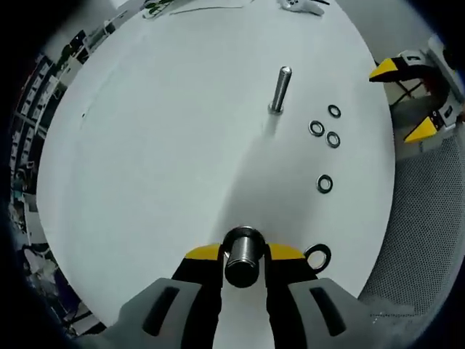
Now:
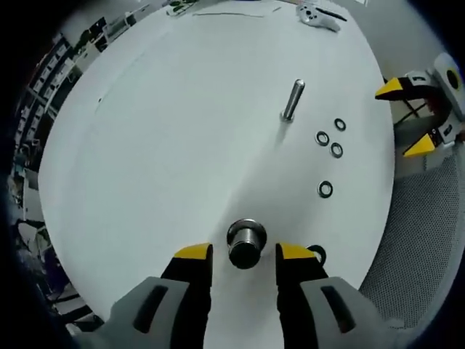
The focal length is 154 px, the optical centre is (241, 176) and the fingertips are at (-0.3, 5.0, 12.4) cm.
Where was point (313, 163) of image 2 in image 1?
[309, 156]
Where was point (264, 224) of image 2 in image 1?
[261, 229]
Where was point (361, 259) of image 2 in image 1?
[366, 252]
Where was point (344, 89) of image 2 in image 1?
[335, 73]
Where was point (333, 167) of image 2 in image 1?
[330, 159]
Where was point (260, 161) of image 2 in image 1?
[251, 159]
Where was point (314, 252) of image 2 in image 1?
[318, 252]
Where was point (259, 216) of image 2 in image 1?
[255, 218]
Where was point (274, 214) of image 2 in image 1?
[271, 214]
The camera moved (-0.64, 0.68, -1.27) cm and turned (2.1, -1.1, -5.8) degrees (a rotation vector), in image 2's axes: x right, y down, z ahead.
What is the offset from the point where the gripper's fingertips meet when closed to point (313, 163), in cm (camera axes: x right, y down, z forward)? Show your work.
Match in image 1: (309, 156)
Lens distortion: small
With the camera's turn undone = (309, 156) rotated by (-2.1, 1.1, 5.8) degrees = (314, 169)
Shift in y = 169 − 163 = 6 px, too small to triangulate
Estimated depth ≈ 15.9 cm
Right of the camera ≈ 8.0 cm
Down from the camera ≈ -1.4 cm
Offset = (right, down, depth) − fingertips = (8.0, -1.4, 15.9) − (-0.3, 5.0, 12.4) = (8.3, -6.4, 3.5) cm
If I closed now, would that point be between the fingertips? no
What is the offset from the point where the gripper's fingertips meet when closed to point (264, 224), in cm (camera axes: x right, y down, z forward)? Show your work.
Match in image 1: (261, 229)
Lens distortion: too large to triangulate
Estimated depth ≈ 14.9 cm
Right of the camera ≈ 2.2 cm
Down from the camera ≈ 4.8 cm
Offset = (right, down, depth) − fingertips = (2.2, 4.8, 14.9) − (-0.3, 5.0, 12.4) = (2.5, -0.2, 2.5) cm
If I closed now, would that point be between the fingertips? no
